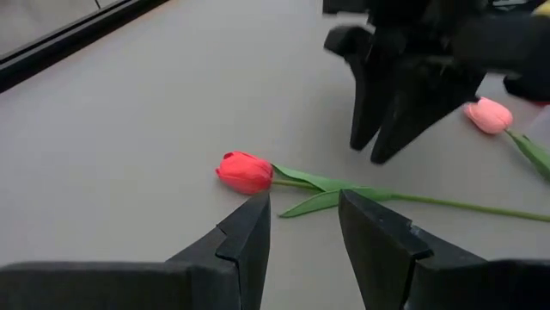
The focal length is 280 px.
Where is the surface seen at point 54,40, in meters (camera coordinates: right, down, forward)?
(-0.245, -0.129, 0.303)

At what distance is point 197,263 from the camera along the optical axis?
0.186 feet

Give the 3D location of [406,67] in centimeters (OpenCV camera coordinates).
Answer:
(8.5, -5.9, 18.1)

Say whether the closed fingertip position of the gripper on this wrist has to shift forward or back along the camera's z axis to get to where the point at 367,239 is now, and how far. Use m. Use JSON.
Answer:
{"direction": "back", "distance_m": 0.030}

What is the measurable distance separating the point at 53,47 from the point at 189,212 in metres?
0.25

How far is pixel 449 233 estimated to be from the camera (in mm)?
238

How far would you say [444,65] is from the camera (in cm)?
17.2

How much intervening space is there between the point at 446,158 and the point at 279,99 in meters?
0.19

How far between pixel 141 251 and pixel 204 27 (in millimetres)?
298

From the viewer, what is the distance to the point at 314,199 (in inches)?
9.36

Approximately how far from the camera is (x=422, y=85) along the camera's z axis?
0.600ft

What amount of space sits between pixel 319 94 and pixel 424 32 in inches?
5.80

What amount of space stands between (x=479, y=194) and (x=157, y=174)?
300 mm

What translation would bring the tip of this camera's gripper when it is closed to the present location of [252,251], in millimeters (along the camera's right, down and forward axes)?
(-17, 6, -34)

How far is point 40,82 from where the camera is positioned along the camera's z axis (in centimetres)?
28.1

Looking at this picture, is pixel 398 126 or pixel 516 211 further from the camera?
pixel 516 211

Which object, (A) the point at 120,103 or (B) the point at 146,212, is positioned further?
(A) the point at 120,103

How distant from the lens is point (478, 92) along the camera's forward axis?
1.193 ft

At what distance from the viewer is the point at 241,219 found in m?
0.08

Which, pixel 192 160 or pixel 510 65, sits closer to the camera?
pixel 510 65

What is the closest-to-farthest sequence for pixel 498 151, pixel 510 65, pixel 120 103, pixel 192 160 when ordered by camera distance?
pixel 510 65
pixel 192 160
pixel 120 103
pixel 498 151

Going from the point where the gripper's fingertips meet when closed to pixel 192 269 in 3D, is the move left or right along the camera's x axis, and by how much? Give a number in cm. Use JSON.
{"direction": "left", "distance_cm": 2.1}

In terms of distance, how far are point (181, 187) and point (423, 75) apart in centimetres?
19.7

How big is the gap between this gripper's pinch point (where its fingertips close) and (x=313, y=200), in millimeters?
130

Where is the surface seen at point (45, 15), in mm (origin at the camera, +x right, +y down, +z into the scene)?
(-1443, -888, 1720)

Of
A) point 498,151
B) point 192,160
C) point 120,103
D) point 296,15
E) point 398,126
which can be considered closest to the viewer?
point 398,126

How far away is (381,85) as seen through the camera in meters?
0.23
